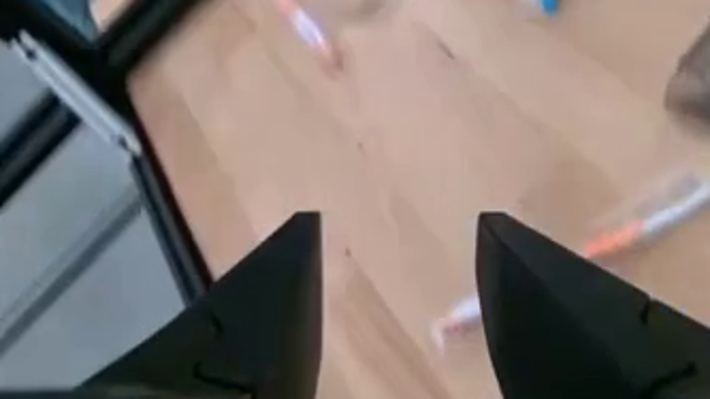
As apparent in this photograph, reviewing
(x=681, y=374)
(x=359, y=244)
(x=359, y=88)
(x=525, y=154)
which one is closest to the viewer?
(x=681, y=374)

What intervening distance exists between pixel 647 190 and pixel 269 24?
0.359m

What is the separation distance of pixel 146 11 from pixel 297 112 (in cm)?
26.3

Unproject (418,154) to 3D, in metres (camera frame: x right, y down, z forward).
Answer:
(0.041, -0.030, 0.452)

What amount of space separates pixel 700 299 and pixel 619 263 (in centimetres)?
4.1

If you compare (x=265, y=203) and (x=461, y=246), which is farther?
(x=265, y=203)

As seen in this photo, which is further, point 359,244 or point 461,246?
point 359,244

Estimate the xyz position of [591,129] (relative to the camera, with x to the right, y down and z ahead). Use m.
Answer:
(0.134, -0.041, 0.393)

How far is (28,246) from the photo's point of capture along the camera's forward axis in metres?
0.692

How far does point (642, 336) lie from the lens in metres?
0.070

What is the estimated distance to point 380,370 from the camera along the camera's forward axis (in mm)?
410

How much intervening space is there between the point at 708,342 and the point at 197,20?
25.71 inches

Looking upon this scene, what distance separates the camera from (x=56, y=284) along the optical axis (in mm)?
639

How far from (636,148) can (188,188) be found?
348 millimetres

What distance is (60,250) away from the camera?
657mm

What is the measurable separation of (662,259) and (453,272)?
0.370ft

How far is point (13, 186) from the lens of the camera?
71.5cm

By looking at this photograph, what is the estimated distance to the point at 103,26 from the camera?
0.719 m

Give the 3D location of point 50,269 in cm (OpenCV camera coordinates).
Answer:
(-28.6, 6.5, 65.3)

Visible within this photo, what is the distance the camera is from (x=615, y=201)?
0.370 m

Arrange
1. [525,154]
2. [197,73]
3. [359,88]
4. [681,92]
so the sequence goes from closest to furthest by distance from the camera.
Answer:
[681,92] < [525,154] < [359,88] < [197,73]

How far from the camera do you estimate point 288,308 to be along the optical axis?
74mm

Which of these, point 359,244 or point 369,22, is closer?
point 359,244
